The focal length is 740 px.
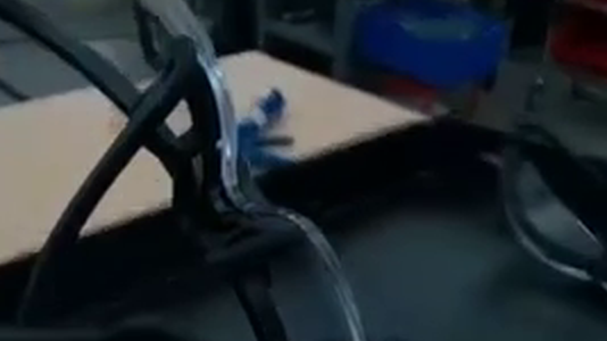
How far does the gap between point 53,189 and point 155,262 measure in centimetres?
100.6

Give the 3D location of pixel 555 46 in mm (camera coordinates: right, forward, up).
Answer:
(1261, 3739, 610)

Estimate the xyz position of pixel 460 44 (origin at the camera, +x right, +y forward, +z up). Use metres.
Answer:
(0.650, 3.111, 0.515)

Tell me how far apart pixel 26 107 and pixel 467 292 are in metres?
1.461

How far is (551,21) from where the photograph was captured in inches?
149.37

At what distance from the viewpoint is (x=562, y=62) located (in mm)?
3702

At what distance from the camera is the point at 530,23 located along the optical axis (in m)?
4.048

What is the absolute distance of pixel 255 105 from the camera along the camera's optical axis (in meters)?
1.582

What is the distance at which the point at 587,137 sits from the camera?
3.355 m

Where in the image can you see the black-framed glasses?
[198,112]

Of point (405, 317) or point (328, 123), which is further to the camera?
point (328, 123)

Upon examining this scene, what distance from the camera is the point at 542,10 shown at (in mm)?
3965

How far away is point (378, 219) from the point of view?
0.413 metres

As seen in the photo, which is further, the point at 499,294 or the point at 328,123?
the point at 328,123

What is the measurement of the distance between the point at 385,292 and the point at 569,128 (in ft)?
10.983

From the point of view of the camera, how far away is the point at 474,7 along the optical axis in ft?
11.508

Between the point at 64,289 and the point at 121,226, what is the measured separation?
3.7 centimetres
